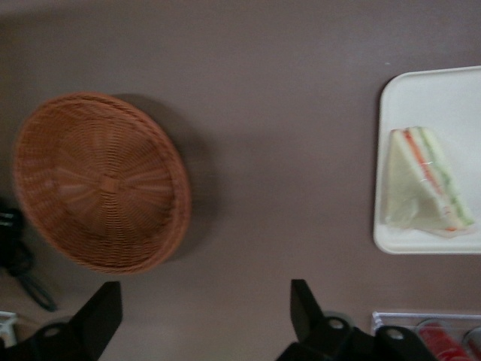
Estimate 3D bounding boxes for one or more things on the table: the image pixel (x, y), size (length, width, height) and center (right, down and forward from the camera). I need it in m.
1. brown wicker basket: [97, 177], [0.284, 0.280, 0.057], [-0.213, 0.009, 0.472] m

